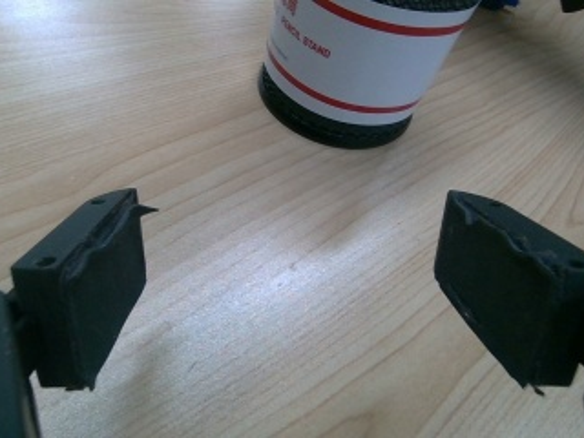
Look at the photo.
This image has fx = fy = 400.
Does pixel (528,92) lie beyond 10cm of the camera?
Yes

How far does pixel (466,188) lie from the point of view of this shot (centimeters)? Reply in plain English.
Looking through the camera, pixel (466,188) is about 19.4cm away.

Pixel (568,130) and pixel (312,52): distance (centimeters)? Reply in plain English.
Pixel (312,52) lies at a distance from pixel (568,130) of about 17.1cm.

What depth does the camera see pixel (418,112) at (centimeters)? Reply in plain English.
Relative to the camera, pixel (418,112) sits at a depth of 22.1cm.

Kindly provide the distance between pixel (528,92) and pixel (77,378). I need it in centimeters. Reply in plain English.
The distance from pixel (528,92) to pixel (77,378) is 28.6cm.

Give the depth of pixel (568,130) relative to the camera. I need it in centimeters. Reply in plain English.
Pixel (568,130) appears at a camera distance of 24.0cm.

